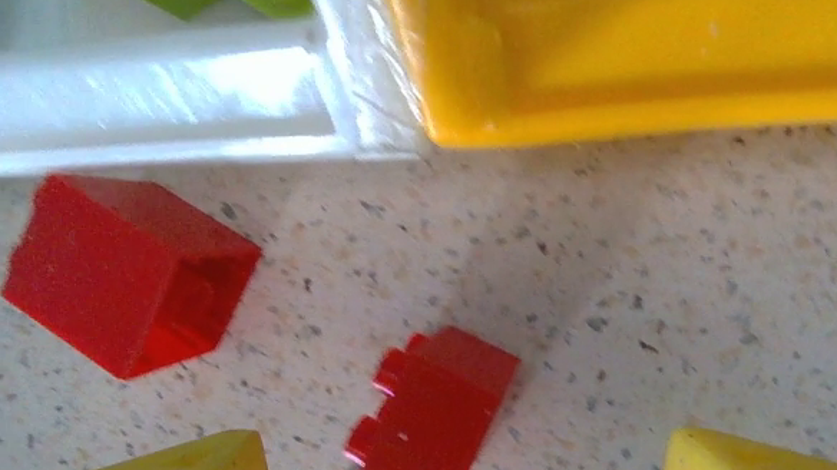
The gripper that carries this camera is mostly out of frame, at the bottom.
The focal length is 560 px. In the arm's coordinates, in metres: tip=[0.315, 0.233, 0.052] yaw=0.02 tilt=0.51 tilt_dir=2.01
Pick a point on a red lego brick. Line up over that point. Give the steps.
Red lego brick: pixel (123, 270)
Where the gripper would land: (483, 426)
Gap right in the image: about -0.074 m
Gap up in the image: about 0.032 m
Image right, in the arm's axes = (cos(yaw), sin(yaw)) = (cos(0.02), sin(0.02)) = (1.000, 0.020)
Image up, in the arm's axes = (-sin(yaw), cos(yaw)) = (-0.020, 1.000)
Move = gap right * image right + gap up * image up = -0.074 * (1.000, 0.020) + 0.032 * (-0.020, 1.000) = (-0.075, 0.031) m
Goal = tip + move = (0.315, 0.233) + (-0.075, 0.031) = (0.240, 0.264) m
Length of the move = sqrt((-0.075)^2 + 0.031^2) = 0.081 m
Lined up to begin with (within 0.02 m)? 0.081 >= 0.02, so no
